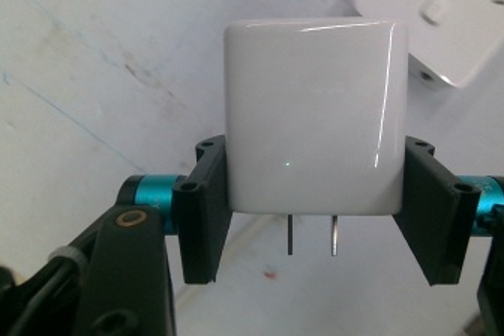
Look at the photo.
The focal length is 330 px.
Quick check: width of the white charger block at 315,71 (m)?
0.050 metres, roughly.
Report the point-to-point distance between the power strip at 464,12 and the white charger block at 315,71. [m]
Roughly 0.152 metres.
